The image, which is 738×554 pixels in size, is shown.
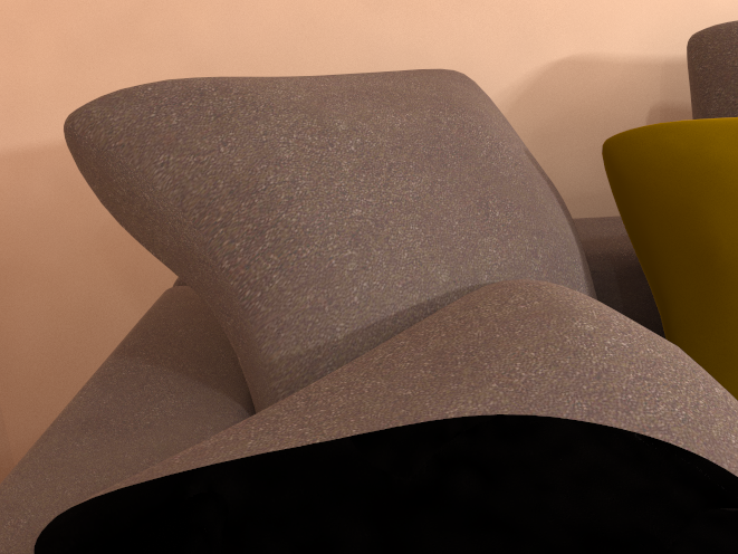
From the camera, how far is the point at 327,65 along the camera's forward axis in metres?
1.97

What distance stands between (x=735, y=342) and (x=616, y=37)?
2.63ft

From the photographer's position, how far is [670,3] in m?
1.87

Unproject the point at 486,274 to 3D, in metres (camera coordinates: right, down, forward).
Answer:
(0.15, 0.00, 1.25)

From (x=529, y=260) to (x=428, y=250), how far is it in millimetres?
177

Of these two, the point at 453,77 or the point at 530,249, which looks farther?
the point at 453,77

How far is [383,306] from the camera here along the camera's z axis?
45.4 inches

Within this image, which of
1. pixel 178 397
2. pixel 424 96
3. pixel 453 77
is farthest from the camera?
pixel 453 77

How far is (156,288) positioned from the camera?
217cm

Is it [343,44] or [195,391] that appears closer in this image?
[195,391]

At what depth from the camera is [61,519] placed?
35.1 inches

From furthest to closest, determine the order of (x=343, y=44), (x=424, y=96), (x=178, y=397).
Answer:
(x=343, y=44) > (x=424, y=96) > (x=178, y=397)

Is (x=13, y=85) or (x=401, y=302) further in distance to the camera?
(x=13, y=85)

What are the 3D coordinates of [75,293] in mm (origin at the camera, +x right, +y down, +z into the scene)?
(-635, 36, 2186)

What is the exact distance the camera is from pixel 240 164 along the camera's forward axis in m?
1.18

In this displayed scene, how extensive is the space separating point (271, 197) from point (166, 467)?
15.1 inches

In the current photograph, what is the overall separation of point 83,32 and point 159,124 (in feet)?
2.96

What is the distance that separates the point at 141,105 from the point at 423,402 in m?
0.56

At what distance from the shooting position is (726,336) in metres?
1.33

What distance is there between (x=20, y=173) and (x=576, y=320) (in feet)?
4.87

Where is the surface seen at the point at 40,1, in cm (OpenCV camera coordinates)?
(-64, -54, 199)

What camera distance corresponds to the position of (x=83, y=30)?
2.00 m

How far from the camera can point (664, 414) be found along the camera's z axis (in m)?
0.88
